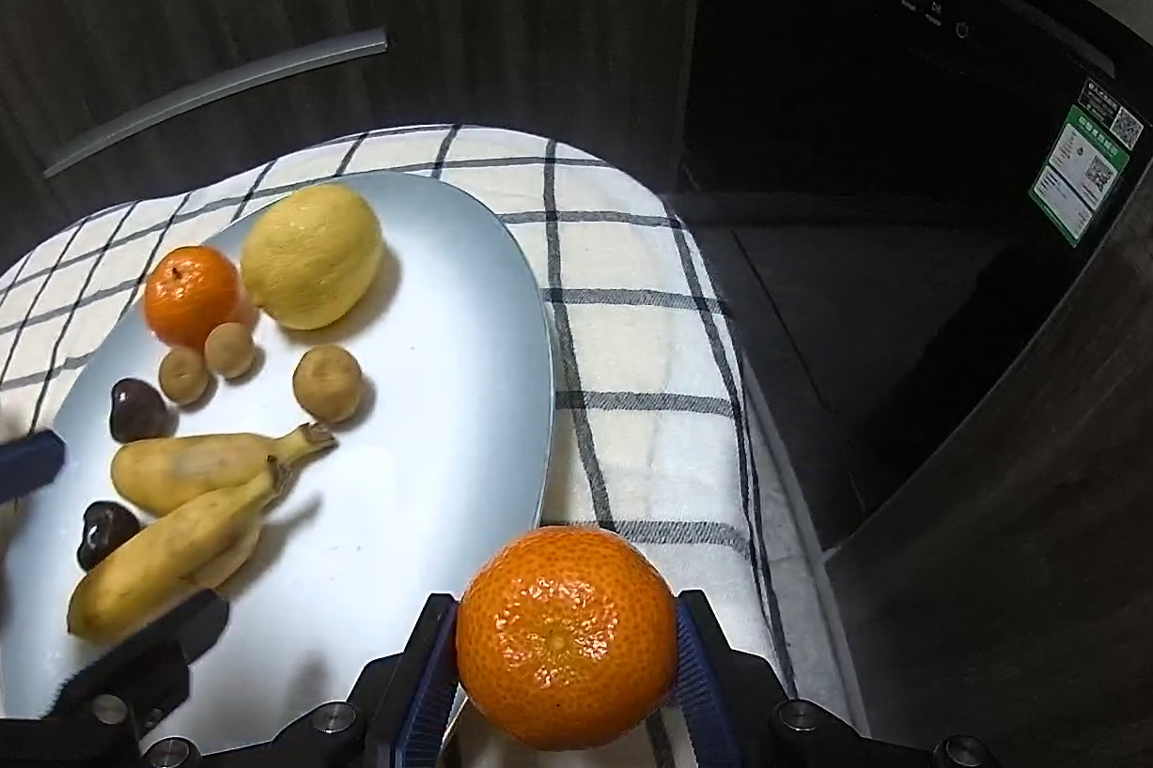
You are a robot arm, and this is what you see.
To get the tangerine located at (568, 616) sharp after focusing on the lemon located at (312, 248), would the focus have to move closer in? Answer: yes
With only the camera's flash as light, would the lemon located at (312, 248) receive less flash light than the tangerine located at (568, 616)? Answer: yes
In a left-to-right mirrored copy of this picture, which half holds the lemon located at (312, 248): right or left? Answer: right
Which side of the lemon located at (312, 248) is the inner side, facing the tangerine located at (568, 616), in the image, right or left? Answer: right
